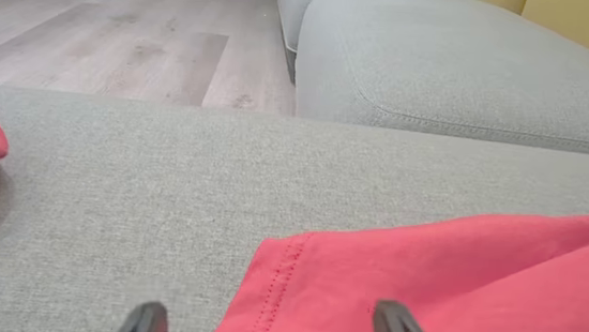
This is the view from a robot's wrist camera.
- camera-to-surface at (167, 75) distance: 1.8 m.
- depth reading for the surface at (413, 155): 0.4 m.
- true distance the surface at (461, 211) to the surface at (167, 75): 1.6 m.
